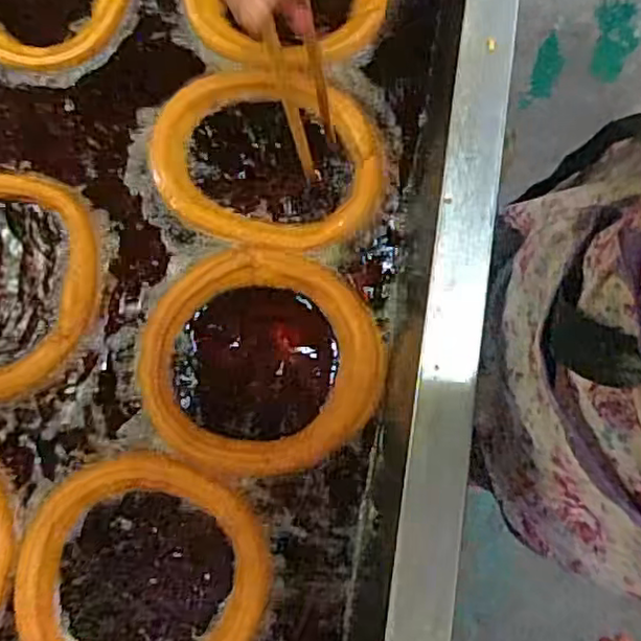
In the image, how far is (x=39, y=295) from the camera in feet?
1.920

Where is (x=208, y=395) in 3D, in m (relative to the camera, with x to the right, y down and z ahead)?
(-0.092, 0.061, 0.565)

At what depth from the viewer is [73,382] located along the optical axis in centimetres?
57.3

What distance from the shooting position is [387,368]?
1.877 feet

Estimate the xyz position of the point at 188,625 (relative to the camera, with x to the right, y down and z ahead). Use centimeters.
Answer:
(-10.4, 23.9, 55.4)

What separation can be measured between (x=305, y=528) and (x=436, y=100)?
1.274 ft

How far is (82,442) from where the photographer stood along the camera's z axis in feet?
1.870

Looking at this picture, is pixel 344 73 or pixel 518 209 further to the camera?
pixel 344 73

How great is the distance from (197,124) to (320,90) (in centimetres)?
11.6

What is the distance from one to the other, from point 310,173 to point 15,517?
0.378 meters

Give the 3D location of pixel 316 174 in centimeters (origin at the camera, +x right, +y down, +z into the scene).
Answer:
(-0.4, -13.1, 59.4)

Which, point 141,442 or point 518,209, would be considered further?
point 141,442

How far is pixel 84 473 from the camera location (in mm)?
555

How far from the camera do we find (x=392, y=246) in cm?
58.2

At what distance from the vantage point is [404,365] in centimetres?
57.2

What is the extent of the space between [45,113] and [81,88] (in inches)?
1.54

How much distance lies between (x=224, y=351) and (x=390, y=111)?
261 millimetres

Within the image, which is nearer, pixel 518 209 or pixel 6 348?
pixel 518 209

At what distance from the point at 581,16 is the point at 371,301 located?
3.801 ft

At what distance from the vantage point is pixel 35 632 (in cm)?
54.8

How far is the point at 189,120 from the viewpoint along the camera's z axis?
598mm
